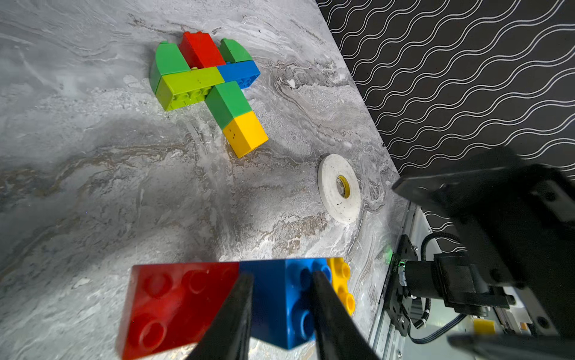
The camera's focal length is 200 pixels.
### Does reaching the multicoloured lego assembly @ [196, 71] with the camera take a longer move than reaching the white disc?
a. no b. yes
a

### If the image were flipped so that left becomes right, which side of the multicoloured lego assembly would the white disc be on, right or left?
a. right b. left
b

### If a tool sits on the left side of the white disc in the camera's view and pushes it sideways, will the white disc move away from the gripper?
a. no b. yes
b

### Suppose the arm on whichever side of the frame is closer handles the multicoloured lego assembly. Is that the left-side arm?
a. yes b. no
a

